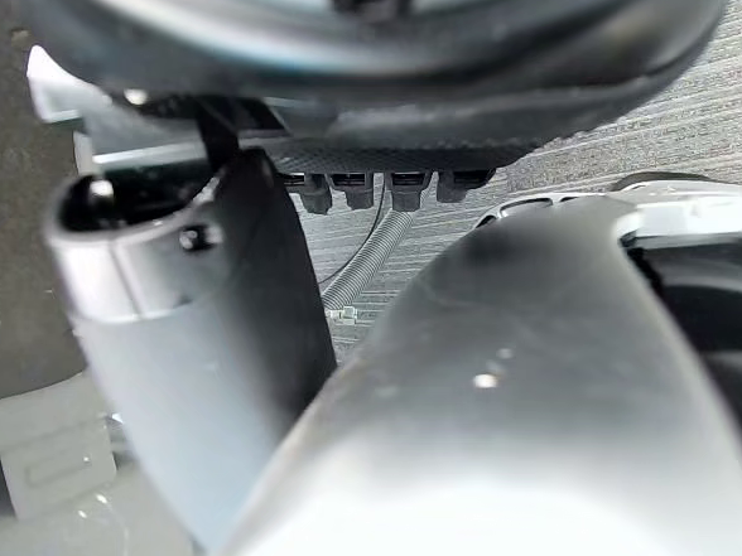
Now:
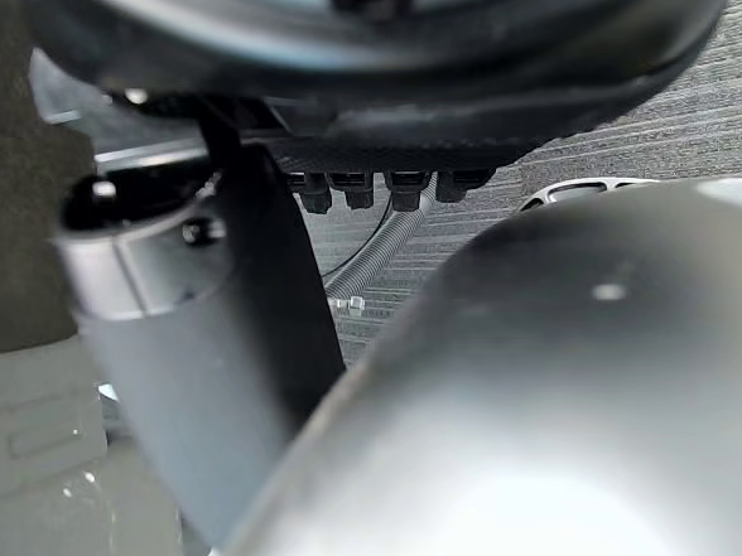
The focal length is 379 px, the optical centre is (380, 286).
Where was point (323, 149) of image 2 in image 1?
on the gripper
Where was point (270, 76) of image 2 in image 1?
on the gripper
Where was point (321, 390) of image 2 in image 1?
on the gripper
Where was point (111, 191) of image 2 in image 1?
on the gripper
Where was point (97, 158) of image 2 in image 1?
on the gripper
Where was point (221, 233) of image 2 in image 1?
on the gripper
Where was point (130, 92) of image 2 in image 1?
on the gripper
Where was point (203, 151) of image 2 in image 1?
on the gripper
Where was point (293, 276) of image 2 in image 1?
on the gripper
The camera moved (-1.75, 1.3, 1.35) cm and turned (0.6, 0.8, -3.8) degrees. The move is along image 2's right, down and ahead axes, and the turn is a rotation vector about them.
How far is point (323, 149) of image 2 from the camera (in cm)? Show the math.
Match in image 1: it moves with the camera, so can't triangulate
Estimated depth ≈ 7.5 cm
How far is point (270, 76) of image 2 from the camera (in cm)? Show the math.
Match in image 1: it moves with the camera, so can't triangulate
Estimated depth ≈ 4.8 cm
